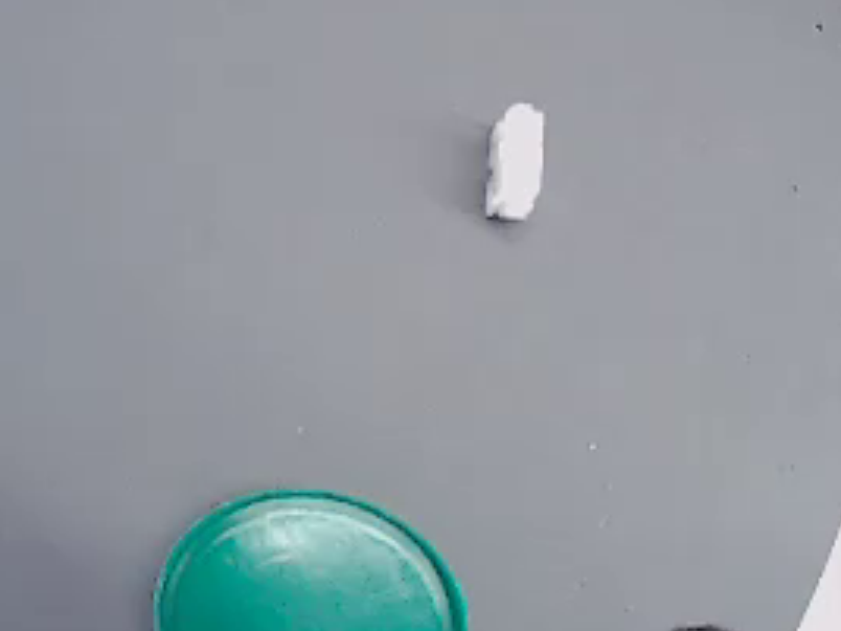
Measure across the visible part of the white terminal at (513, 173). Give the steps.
Actual size ≈ 3.2 cm
Opposite edges: (511, 221), (518, 106)
Size in pixels = √((518 - 511)² + (221 - 106)²) = 115 px
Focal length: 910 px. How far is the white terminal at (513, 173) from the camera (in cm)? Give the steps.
Depth = focal length · actual size / size in pixels = 910 · 3.2 / 115 = 25.3 cm
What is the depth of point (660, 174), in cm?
26.2
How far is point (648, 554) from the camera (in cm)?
22.7
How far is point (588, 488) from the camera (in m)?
0.232
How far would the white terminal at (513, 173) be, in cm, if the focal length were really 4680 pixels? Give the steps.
Depth = focal length · actual size / size in pixels = 4680 · 3.2 / 115 = 130.2 cm
